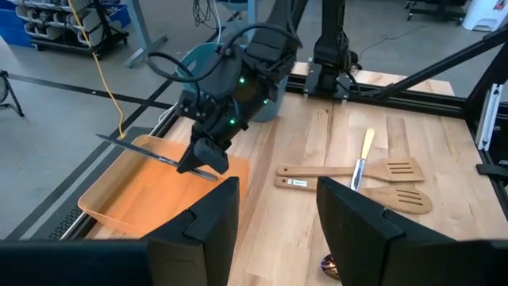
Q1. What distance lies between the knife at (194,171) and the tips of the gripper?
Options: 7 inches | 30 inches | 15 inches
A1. 15 inches

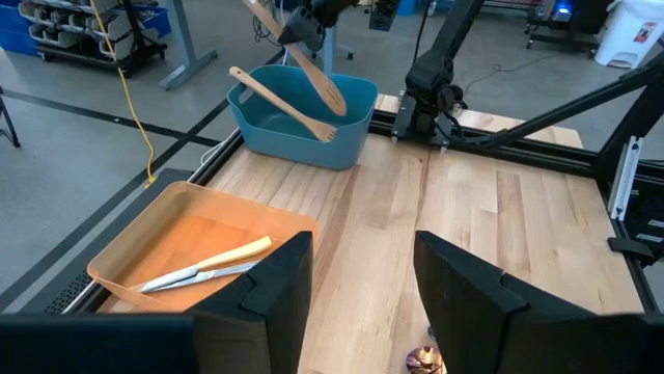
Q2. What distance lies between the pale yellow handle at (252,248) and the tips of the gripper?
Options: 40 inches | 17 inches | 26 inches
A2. 17 inches

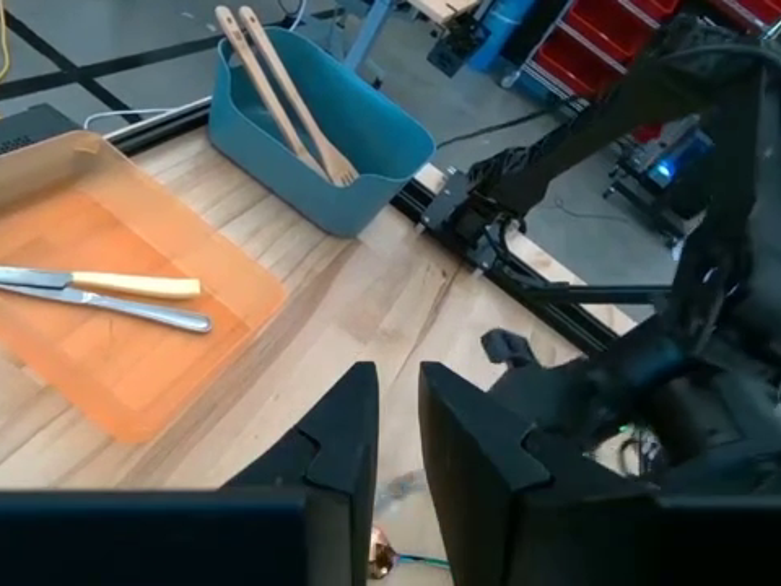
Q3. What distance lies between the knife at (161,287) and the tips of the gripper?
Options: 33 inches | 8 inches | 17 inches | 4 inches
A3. 17 inches

